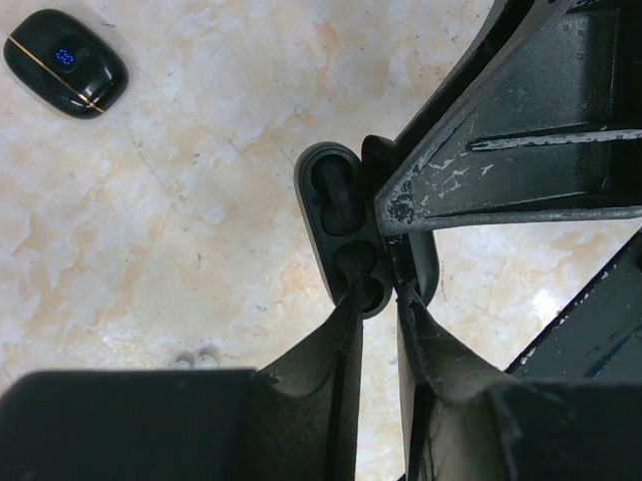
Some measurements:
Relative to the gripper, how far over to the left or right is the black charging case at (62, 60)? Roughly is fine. left: 167 mm
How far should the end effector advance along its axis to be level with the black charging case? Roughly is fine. 135 mm
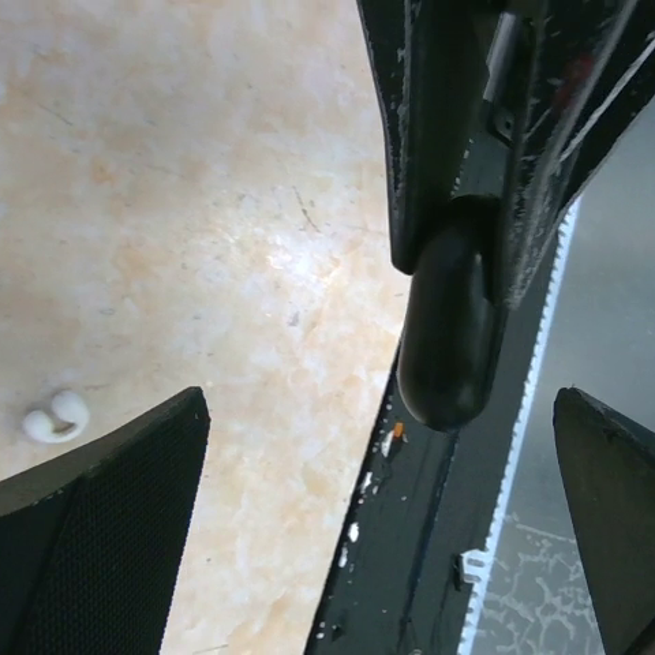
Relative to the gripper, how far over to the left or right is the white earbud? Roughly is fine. left: 151 mm
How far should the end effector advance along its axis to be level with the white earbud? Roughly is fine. 71 mm
